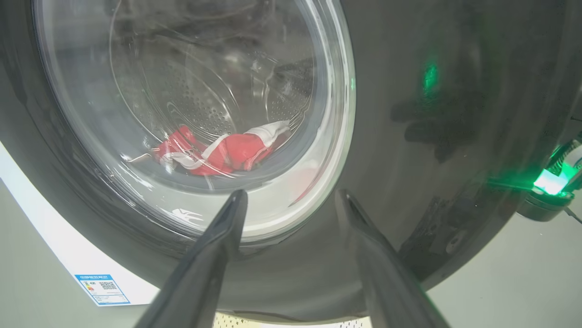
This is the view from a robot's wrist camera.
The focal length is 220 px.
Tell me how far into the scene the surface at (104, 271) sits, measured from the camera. 39cm.
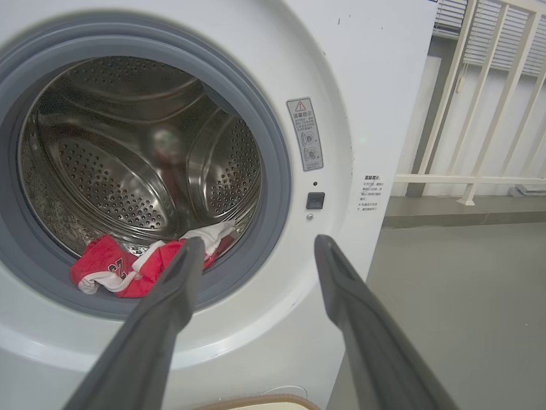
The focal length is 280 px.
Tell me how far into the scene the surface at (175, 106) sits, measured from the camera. 54cm.
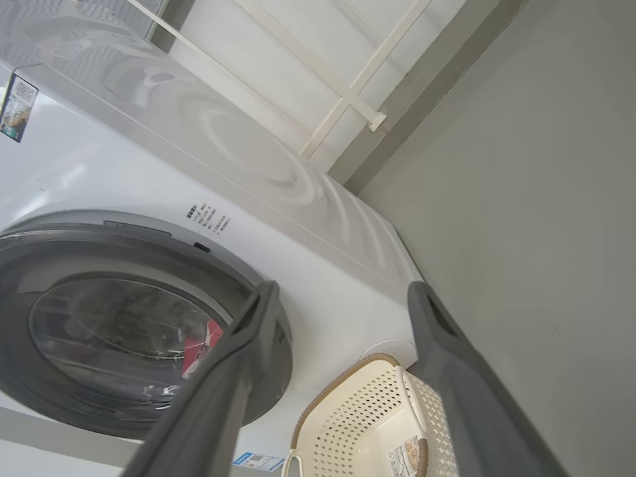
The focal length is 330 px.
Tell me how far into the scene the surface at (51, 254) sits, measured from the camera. 36cm.
